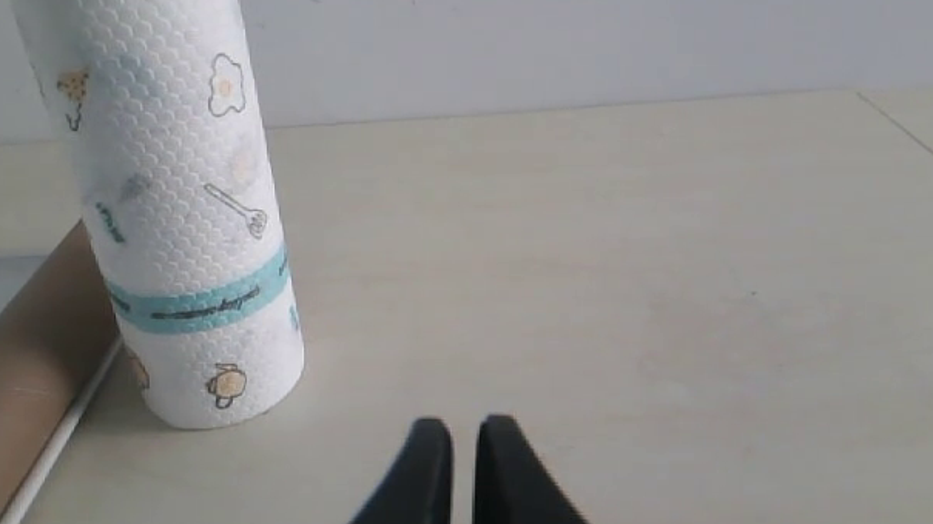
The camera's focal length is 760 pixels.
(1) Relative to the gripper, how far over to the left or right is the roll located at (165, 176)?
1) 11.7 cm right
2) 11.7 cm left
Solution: 2
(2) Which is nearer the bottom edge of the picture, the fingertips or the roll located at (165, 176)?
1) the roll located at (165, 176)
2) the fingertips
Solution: 2
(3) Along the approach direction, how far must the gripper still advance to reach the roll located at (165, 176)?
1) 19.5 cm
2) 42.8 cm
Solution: 1
